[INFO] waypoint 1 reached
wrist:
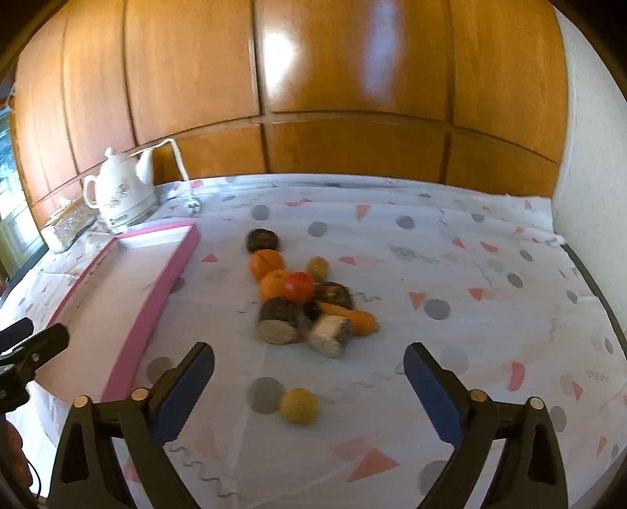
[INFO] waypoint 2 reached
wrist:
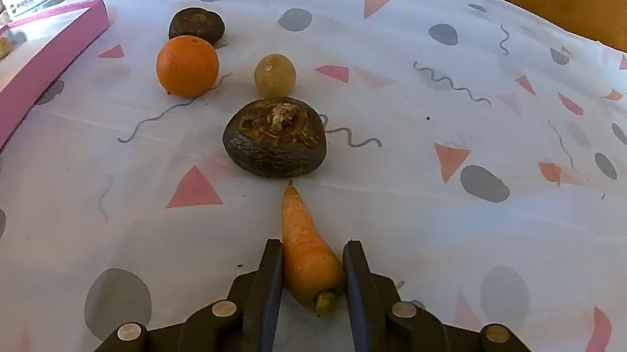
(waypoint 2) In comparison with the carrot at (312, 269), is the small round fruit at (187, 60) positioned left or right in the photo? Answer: left
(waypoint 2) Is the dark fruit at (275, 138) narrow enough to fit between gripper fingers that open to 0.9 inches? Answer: no
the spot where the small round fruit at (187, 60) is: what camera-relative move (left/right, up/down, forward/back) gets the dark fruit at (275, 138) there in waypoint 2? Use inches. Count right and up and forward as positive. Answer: [-2.2, 1.9, 1.0]
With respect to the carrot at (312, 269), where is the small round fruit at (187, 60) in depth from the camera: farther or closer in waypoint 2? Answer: farther
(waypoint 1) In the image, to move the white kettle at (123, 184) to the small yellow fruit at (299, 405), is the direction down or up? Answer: down
